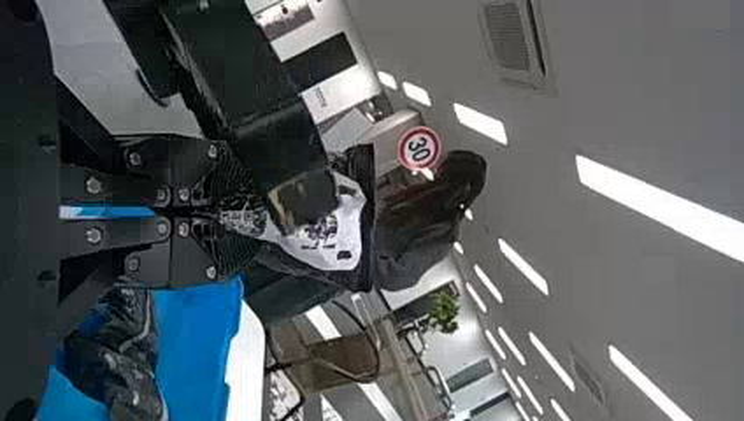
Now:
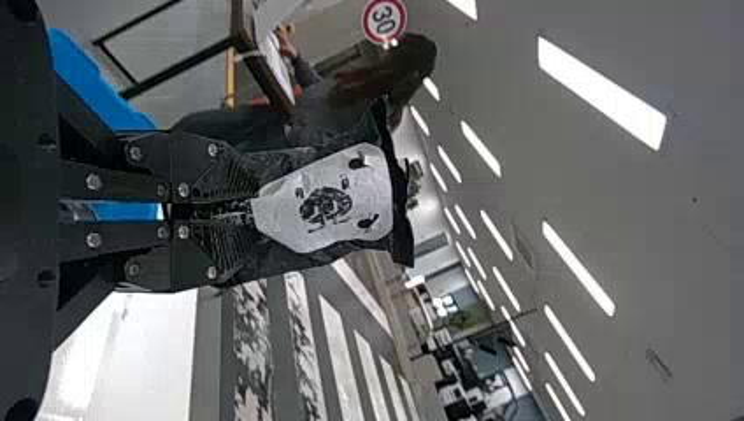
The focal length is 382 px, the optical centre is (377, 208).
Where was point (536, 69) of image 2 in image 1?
[576, 185]
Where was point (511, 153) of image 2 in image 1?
[558, 270]
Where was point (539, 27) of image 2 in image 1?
[575, 146]
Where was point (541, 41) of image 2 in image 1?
[579, 159]
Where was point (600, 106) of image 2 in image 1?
[659, 218]
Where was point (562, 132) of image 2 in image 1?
[616, 246]
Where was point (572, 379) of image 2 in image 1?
out of view
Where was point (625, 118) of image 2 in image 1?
[693, 229]
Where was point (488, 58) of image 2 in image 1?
[523, 178]
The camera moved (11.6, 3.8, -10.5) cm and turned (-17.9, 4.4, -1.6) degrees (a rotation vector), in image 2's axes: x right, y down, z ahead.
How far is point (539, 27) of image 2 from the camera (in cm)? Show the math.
Same point in image 1: (575, 146)
Lens distortion: small
Without the rotation = (575, 146) rotated by (17.9, -4.4, 1.6) degrees = (561, 23)
Parallax in x = 561 - 539 = 22 px
Pixels from centre = 561 - 377 = 184 px
Depth = (focal length × move right - pixels from centre × move ahead) / parallax = (382 × 11.6 - 184 × (-10.5)) / 22 = (4431.2 - (-1932)) / 22 = 6363.2 / 22 = 289.2 cm
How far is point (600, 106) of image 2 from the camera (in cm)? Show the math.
Same point in image 1: (659, 218)
Lens distortion: small
Without the rotation = (659, 218) rotated by (17.9, -4.4, 1.6) degrees = (627, 106)
Parallax in x = 627 - 600 = 27 px
Pixels from centre = 627 - 377 = 250 px
Depth = (focal length × move right - pixels from centre × move ahead) / parallax = (382 × 11.6 - 250 × (-10.5)) / 27 = (4431.2 - (-2625)) / 27 = 7056.2 / 27 = 261.3 cm
